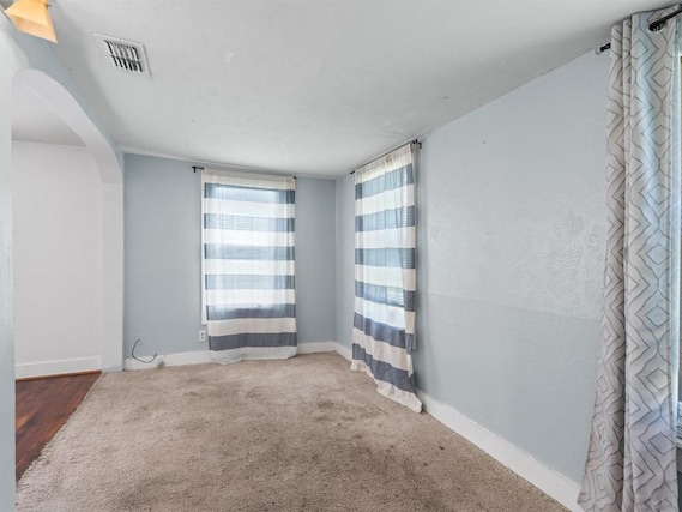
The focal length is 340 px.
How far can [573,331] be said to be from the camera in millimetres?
1826

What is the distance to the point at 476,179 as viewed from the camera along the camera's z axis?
242cm

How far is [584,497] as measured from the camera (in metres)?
1.62

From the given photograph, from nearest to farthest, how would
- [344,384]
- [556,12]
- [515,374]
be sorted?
[556,12]
[515,374]
[344,384]

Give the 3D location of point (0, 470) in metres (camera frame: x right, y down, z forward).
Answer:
(-1.27, 0.80, 1.25)

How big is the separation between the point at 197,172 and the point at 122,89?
72.8 inches

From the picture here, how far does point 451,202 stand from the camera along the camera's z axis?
2650 millimetres

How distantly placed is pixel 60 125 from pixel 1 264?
2557mm

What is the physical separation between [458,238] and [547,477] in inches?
60.5

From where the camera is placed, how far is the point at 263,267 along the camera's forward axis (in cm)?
427

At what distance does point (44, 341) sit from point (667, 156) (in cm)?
513

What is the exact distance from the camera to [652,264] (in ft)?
4.69

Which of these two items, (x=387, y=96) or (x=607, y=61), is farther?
(x=387, y=96)

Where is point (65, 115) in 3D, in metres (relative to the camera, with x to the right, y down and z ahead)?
(-1.93, -0.98, 2.37)

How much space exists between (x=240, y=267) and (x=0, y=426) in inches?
116

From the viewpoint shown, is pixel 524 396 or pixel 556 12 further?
pixel 524 396

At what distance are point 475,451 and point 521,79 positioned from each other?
2.37 m

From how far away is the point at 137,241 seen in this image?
12.5 ft

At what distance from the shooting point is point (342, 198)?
14.9 ft

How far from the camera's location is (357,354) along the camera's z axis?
3.88 meters

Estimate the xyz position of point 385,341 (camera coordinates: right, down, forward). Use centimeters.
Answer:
(42, 82, 331)

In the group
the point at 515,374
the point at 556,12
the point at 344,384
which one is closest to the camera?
the point at 556,12
